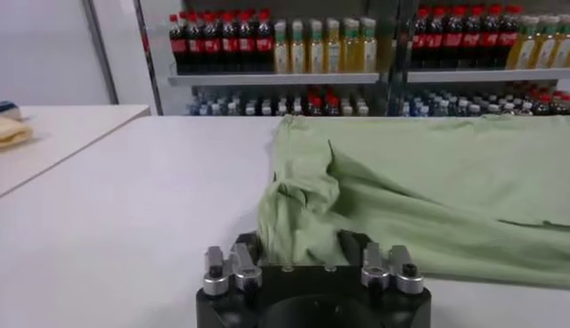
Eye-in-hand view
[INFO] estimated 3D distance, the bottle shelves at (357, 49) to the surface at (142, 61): 1.41 metres.
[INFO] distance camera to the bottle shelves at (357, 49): 1.19 metres.
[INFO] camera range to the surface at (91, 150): 0.39 metres.
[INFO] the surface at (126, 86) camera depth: 1.94 metres.
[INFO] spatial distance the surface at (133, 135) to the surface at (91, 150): 0.06 metres.
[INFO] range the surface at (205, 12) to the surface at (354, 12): 0.70 metres.
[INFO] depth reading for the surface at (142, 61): 1.87 metres.
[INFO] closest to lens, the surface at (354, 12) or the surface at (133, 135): The surface at (133, 135).
